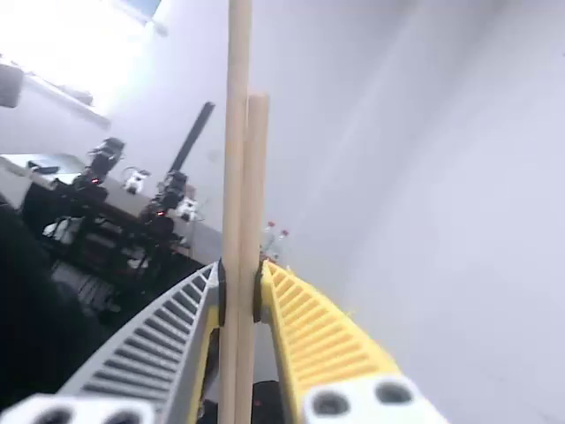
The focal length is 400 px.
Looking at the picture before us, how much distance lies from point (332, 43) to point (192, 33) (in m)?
0.749

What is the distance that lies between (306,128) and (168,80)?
2.589ft

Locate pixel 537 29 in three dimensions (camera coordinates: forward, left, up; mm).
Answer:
(1581, -1048, 699)

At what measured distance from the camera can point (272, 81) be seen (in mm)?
2181

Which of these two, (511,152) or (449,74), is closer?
(511,152)

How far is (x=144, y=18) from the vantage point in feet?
6.866

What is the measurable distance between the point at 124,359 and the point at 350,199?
6.992ft

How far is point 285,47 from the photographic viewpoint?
2159mm

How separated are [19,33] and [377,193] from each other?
201.0cm

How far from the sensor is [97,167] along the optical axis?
128.2 centimetres

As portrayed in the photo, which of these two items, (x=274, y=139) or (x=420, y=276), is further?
(x=274, y=139)

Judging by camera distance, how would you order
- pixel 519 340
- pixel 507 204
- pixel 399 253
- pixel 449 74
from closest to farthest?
pixel 519 340, pixel 507 204, pixel 399 253, pixel 449 74

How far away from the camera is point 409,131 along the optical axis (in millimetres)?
2054

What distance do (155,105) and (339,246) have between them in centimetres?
122.3

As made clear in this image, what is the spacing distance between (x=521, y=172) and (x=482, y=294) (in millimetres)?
421

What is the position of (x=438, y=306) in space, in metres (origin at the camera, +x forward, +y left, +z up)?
(1.288, -0.531, -0.321)

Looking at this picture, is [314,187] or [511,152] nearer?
[511,152]

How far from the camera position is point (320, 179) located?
2286 mm

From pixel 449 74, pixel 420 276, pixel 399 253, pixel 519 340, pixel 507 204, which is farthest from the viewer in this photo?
pixel 449 74

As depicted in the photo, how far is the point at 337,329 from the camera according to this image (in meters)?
0.097

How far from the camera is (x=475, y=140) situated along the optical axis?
156.7 centimetres

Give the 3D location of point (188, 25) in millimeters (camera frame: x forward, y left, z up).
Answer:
(2120, 440, 953)

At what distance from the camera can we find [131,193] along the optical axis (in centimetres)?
162.0
